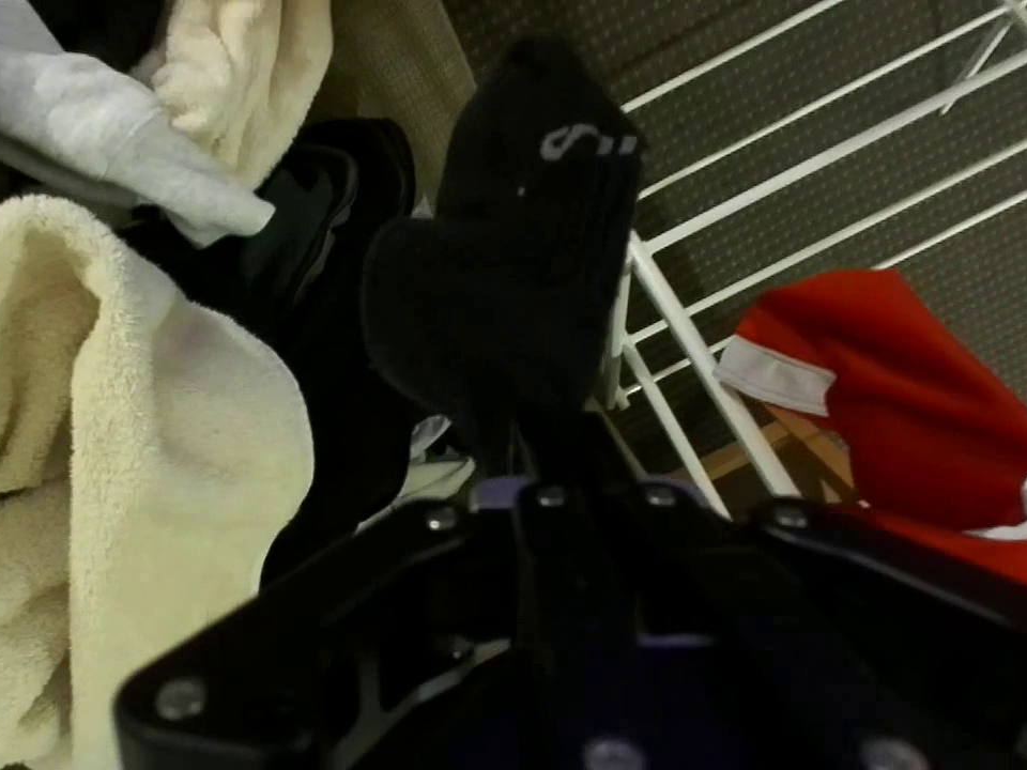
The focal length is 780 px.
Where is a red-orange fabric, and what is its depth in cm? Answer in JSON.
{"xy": [949, 442], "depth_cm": 33.7}
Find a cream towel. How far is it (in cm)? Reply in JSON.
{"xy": [235, 67], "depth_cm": 50.5}
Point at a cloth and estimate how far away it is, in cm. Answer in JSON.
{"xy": [21, 461], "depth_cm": 37.6}
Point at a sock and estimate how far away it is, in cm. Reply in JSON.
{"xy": [492, 276], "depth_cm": 16.6}
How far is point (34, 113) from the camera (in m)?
0.393
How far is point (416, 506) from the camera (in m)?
0.123
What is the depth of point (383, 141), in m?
0.649
